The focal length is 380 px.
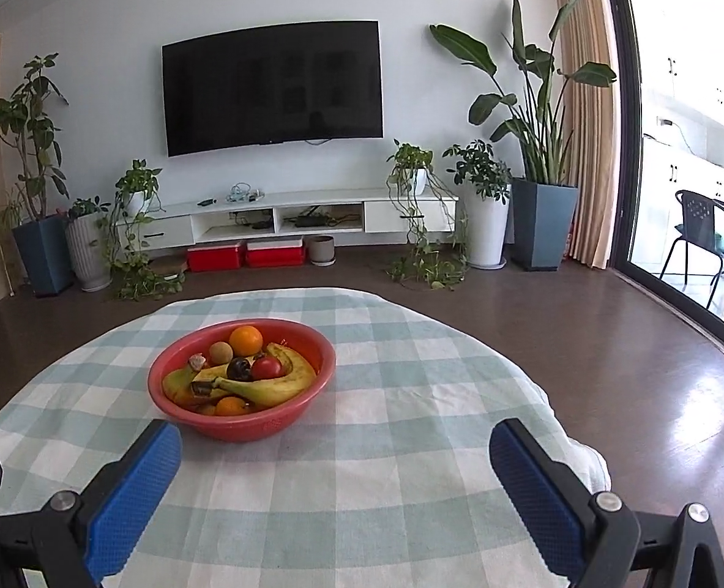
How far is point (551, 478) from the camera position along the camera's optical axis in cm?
7.4

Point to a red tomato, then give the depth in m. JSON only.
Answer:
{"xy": [266, 369], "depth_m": 0.344}

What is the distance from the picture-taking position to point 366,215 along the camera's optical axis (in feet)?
6.634

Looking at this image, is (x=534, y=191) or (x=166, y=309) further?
(x=534, y=191)

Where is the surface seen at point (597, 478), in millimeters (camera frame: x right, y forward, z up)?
(231, 277, -172)

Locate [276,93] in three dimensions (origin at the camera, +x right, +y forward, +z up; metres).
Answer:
(-0.488, 1.974, 1.208)

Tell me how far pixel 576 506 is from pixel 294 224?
7.267 ft

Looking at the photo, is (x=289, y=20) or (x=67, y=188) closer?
(x=289, y=20)

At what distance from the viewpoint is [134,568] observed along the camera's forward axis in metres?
0.182

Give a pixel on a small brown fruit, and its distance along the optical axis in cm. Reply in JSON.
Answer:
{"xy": [221, 350], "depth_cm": 38.6}

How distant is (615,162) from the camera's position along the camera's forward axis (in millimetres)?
1912

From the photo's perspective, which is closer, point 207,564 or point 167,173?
point 207,564

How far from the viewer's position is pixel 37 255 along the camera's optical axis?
5.920 ft

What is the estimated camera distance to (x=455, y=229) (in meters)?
2.134

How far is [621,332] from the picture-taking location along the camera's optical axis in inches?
58.36

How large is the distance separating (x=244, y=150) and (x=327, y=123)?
540mm

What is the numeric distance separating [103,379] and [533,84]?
2.616 meters

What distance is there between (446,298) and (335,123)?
121.6cm

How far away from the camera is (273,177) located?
2.236 meters
